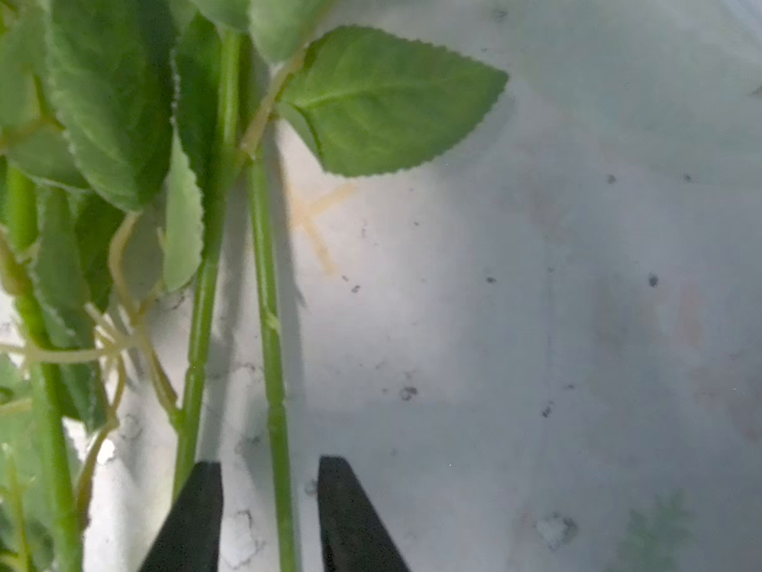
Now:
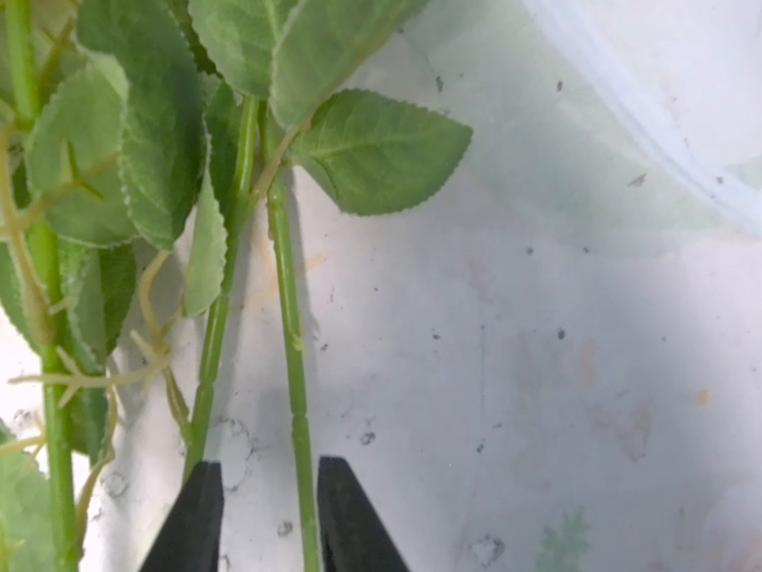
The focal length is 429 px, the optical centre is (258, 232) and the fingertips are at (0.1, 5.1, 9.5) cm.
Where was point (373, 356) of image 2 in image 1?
[413, 300]
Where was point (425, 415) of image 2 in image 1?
[477, 370]
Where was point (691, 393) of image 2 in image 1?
out of view
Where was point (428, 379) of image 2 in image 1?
[481, 329]
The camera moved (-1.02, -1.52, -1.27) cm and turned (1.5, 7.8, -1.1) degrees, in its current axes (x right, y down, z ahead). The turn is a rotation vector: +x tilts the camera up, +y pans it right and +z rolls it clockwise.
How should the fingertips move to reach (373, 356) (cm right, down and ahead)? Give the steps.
In image 1: (413, 300)
Lens distortion: small, but non-square pixels can throw off triangulation
Estimated depth ≈ 13.6 cm
Right of the camera ≈ 3.6 cm
Down from the camera ≈ 3.7 cm
From the fingertips = (right, down, depth) − fingertips = (3.6, 3.7, 13.6) − (0.1, 5.1, 9.5) = (3.5, -1.4, 4.1) cm
Between the fingers? no
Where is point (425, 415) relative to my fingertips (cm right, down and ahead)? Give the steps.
In image 1: (477, 370)
Lens distortion: small, but non-square pixels can throw off triangulation
Estimated depth ≈ 14.1 cm
Right of the camera ≈ 5.5 cm
Down from the camera ≈ 5.6 cm
From the fingertips = (right, down, depth) − fingertips = (5.5, 5.6, 14.1) − (0.1, 5.1, 9.5) = (5.4, 0.5, 4.6) cm
Between the fingers? no
